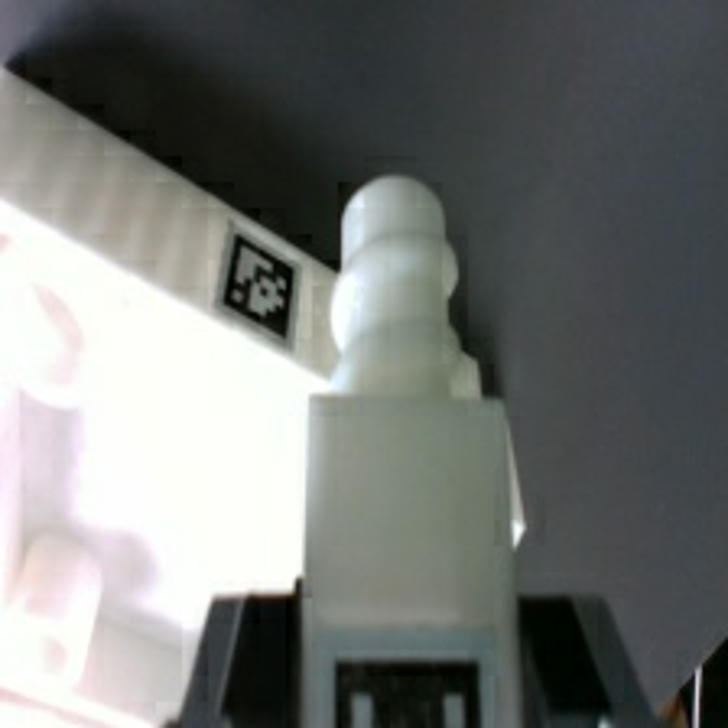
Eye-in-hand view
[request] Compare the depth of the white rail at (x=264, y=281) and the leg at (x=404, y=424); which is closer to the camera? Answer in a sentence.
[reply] The leg is in front.
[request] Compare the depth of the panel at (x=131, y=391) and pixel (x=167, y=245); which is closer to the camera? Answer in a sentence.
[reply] Pixel (x=167, y=245) is in front.
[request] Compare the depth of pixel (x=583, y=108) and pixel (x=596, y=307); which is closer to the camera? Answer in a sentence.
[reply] Pixel (x=583, y=108) is in front.
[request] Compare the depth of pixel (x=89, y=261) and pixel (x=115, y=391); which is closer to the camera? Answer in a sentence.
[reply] Pixel (x=89, y=261) is in front.
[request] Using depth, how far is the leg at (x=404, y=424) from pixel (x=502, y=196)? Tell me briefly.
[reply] 0.11 meters or so.
